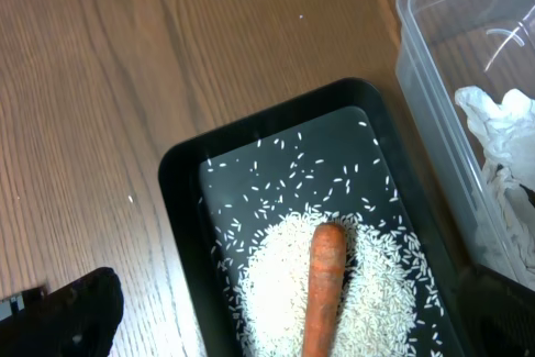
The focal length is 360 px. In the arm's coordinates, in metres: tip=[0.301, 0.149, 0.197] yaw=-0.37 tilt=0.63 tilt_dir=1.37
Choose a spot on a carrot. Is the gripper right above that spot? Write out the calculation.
Carrot: pixel (329, 248)
Spot straight below the gripper: (313, 243)
Gap right in the picture: about 0.011 m
Gap up in the picture: about -0.004 m
Picture right, in the arm's axes = (cos(yaw), sin(yaw)) = (cos(-0.37), sin(-0.37)) = (0.932, -0.362)
Picture up, in the arm's axes = (-sin(yaw), cos(yaw)) = (0.362, 0.932)
Move = gap right * picture right + gap up * picture up = 0.011 * (0.932, -0.362) + (-0.004) * (0.362, 0.932) = (0.009, -0.008) m
New position = tip + move = (0.301, 0.149) + (0.009, -0.008) = (0.310, 0.141) m
Length of the move = sqrt(0.009^2 + (-0.008)^2) = 0.012 m
Lined up (within 0.02 m)? 0.012 < 0.02, so yes
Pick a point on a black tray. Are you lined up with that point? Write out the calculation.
Black tray: pixel (323, 114)
Spot straight below the gripper: (313, 243)
Gap right in the picture: about 0.009 m
Gap up in the picture: about 0.107 m
Picture right, in the arm's axes = (cos(yaw), sin(yaw)) = (cos(-0.37), sin(-0.37)) = (0.932, -0.362)
Picture up, in the arm's axes = (-sin(yaw), cos(yaw)) = (0.362, 0.932)
Move = gap right * picture right + gap up * picture up = 0.009 * (0.932, -0.362) + 0.107 * (0.362, 0.932) = (0.047, 0.096) m
New position = tip + move = (0.301, 0.149) + (0.047, 0.096) = (0.348, 0.245) m
Length of the move = sqrt(0.047^2 + 0.096^2) = 0.107 m
Lined up (within 0.02 m)? 0.107 >= 0.02, so no
